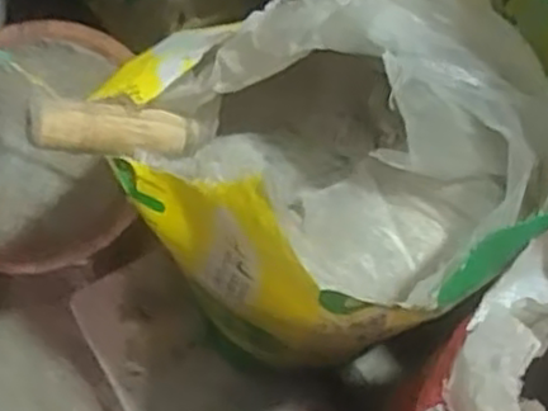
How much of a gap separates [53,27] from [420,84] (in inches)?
22.69

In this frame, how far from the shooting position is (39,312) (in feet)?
3.614

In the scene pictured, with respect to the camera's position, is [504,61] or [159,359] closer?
[504,61]

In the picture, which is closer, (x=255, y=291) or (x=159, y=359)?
(x=255, y=291)

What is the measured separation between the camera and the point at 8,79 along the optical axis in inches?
39.70

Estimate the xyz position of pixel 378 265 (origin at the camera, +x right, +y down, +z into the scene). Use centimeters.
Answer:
(7.3, 4.2, 59.7)

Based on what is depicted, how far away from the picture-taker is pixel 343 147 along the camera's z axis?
0.715 m

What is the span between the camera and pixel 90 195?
0.962 m

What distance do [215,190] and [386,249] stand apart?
0.131 metres

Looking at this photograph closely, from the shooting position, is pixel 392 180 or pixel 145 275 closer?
pixel 392 180

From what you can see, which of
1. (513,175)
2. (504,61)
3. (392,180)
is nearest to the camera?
(513,175)

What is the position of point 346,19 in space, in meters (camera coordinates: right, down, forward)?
(0.047, -0.119, 0.554)

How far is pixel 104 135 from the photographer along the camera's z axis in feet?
1.951

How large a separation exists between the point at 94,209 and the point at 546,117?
1.843ft

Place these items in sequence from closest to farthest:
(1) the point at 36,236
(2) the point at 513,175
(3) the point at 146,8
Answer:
(2) the point at 513,175 < (1) the point at 36,236 < (3) the point at 146,8

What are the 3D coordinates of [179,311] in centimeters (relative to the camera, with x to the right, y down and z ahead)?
(-10.6, 11.9, 97.3)

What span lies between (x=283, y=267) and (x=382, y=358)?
1.492 ft

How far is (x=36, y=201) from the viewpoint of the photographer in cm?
98.1

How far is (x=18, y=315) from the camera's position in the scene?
43.38 inches

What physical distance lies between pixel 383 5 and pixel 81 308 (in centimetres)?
60.3

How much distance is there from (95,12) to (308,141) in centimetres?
50.9

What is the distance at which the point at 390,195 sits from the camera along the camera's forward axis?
2.042ft

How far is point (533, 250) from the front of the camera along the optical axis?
55.3 cm
